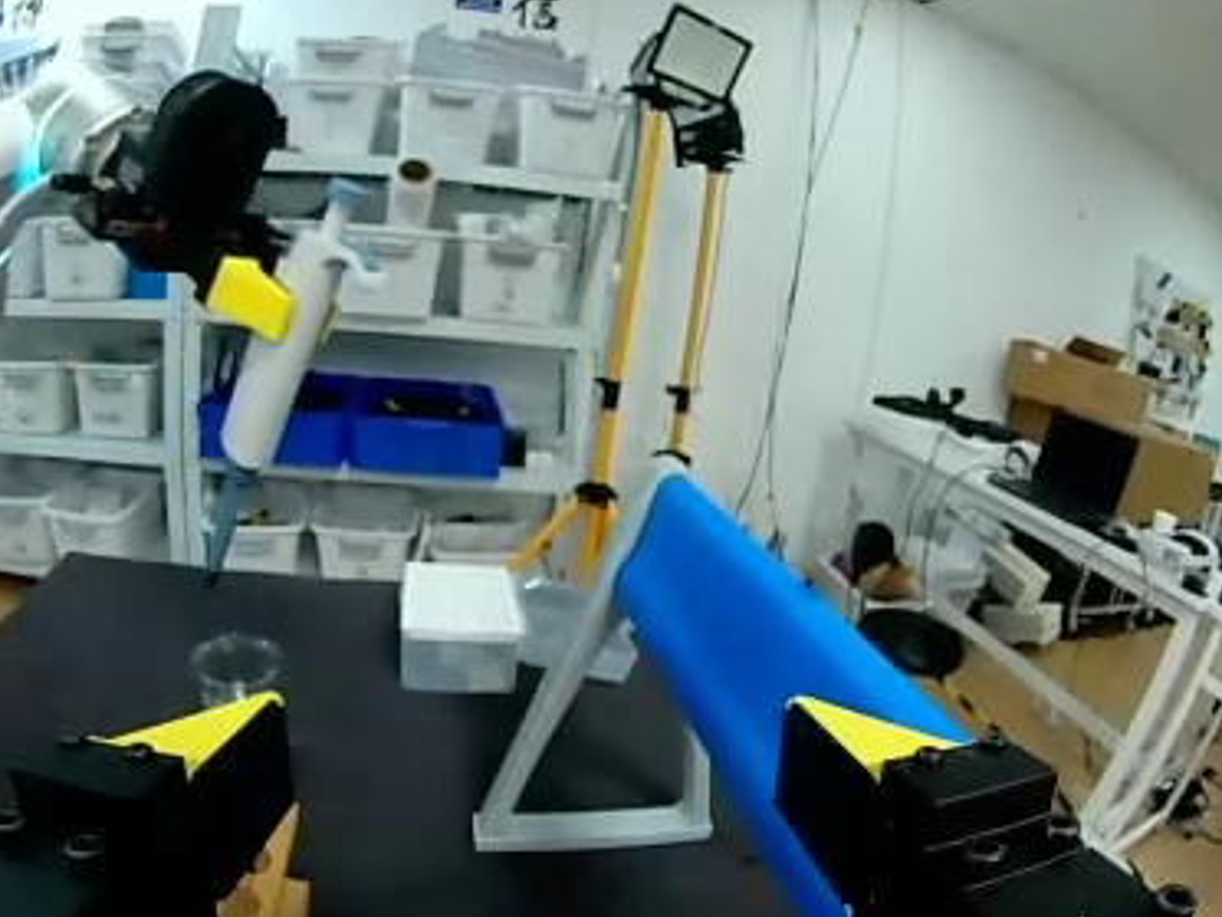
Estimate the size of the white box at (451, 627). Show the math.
Actual span: about 10.2 cm
Endpoints: (402, 627), (523, 627)
Span in pixels = 523 - 402 = 121 px
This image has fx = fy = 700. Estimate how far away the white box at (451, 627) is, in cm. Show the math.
Depth = focal length * actual span / span in pixels = 700 * 10.2 / 121 = 59.0 cm
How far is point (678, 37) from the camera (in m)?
1.430
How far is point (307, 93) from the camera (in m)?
1.641
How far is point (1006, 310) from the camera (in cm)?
266.7
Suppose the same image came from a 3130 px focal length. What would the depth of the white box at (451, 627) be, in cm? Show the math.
Depth = focal length * actual span / span in pixels = 3130 * 10.2 / 121 = 263.9 cm
